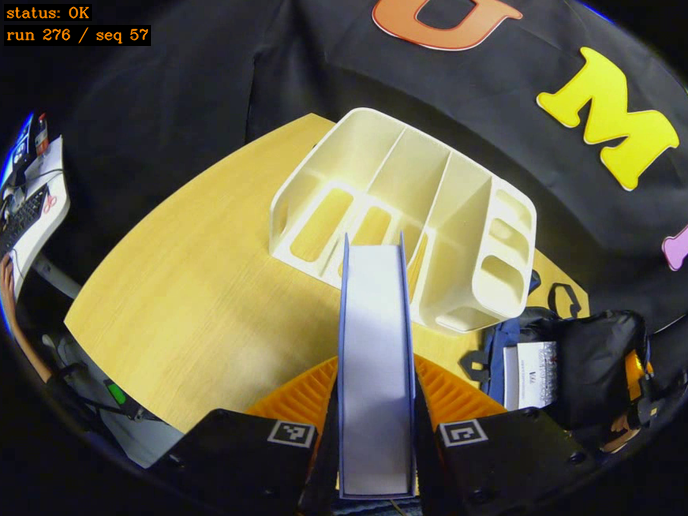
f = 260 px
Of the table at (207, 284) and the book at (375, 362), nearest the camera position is the book.
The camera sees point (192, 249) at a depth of 34.4cm.
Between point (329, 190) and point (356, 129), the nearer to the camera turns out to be point (356, 129).
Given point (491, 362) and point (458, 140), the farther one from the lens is point (458, 140).
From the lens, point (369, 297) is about 12.9cm away.
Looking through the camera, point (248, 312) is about 31.8cm away.
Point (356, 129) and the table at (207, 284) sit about 34.4cm from each other.
